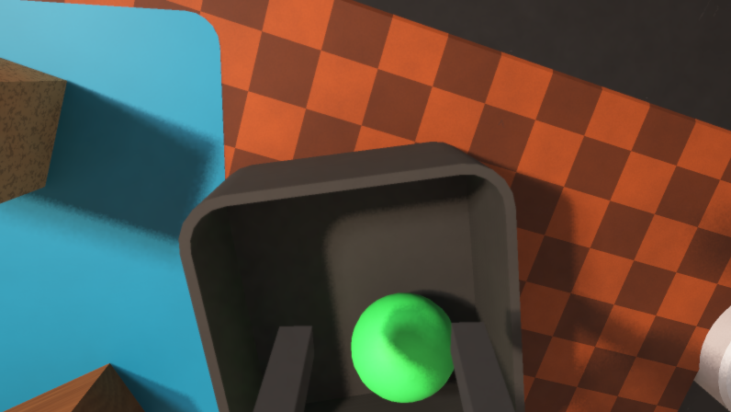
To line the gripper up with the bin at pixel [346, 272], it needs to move 19 mm left.
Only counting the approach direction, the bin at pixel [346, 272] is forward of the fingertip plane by 94 mm.
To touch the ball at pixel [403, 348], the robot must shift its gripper 11 mm right, 36 mm down and 41 mm forward.
